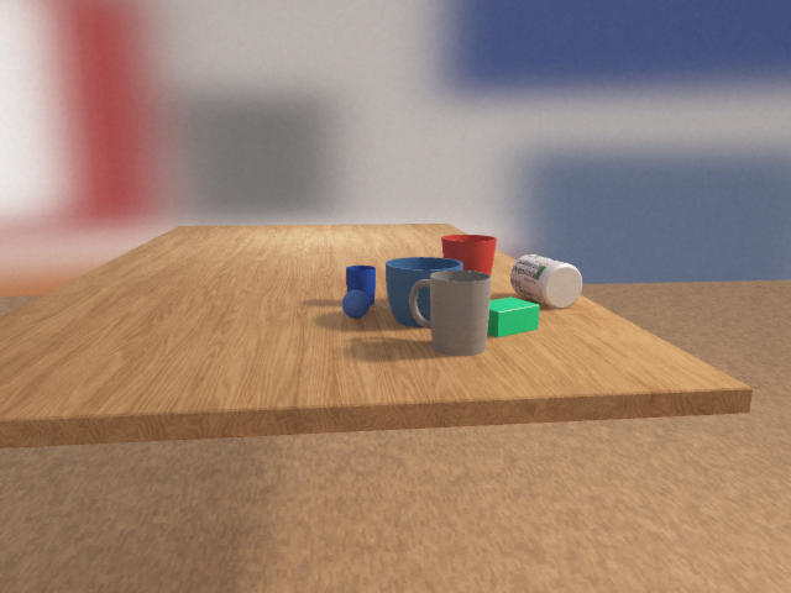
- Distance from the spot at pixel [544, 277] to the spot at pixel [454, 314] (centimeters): 29
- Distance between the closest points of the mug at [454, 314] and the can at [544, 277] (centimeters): 21
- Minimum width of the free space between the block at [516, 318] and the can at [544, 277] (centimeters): 8
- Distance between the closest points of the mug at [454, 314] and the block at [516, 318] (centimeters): 4
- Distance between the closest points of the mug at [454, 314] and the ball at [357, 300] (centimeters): 11
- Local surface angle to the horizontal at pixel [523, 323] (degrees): 90
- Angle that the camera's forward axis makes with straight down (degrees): 77
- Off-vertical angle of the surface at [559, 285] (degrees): 0
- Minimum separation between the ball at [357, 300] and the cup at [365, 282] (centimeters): 5
